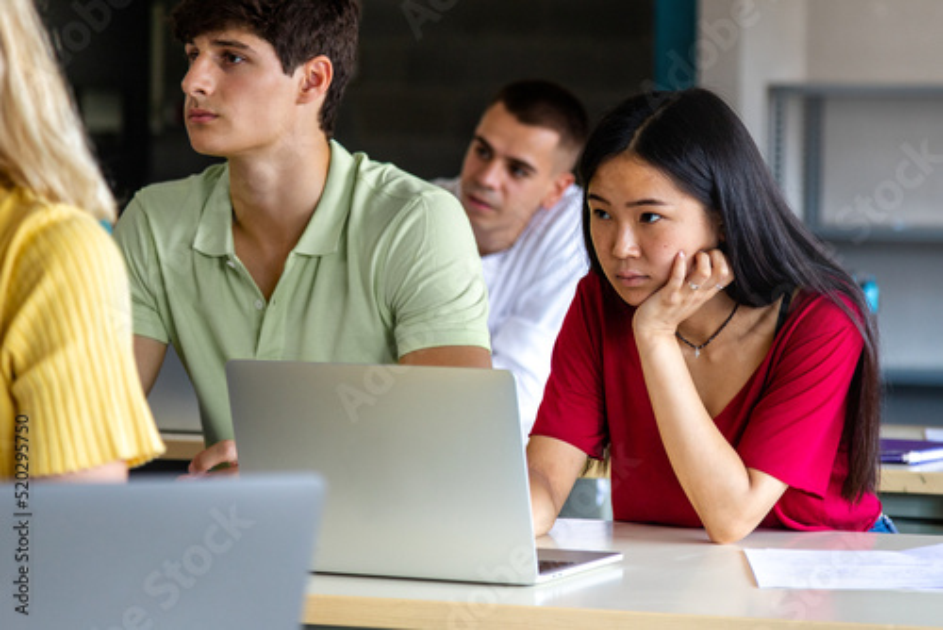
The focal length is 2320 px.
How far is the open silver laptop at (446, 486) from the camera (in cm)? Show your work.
Edges: (227, 365), (618, 558)
Real span ~ 41.6 cm
Apparent span = sqrt((618 - 227)**2 + (558 - 365)**2) = 436 px
Depth = focal length * real span / apparent span = 2320 * 41.6 / 436 = 221.4 cm
